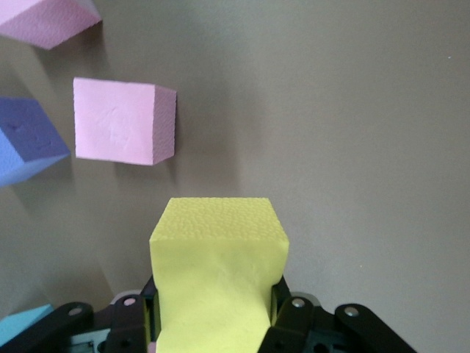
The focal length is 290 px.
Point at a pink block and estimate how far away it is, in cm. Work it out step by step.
Position in the image: (123, 121)
Opposite edges: (74, 117), (175, 127)
Apparent size = sqrt((175 - 74)^2 + (127 - 117)^2) = 101 px
Real size: about 8.2 cm
Depth = focal length * real size / apparent size = 290 * 8.2 / 101 = 23.5 cm
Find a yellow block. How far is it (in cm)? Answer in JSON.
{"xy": [218, 257], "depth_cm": 12.5}
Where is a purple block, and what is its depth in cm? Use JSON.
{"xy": [26, 140], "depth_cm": 23.9}
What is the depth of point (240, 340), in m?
0.14
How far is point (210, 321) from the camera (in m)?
0.14
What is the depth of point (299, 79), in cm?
25.9
